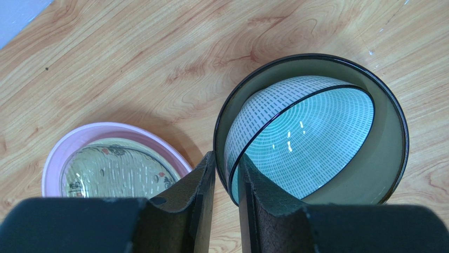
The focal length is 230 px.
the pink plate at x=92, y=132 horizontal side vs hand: left
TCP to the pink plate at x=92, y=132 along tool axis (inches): 2.4
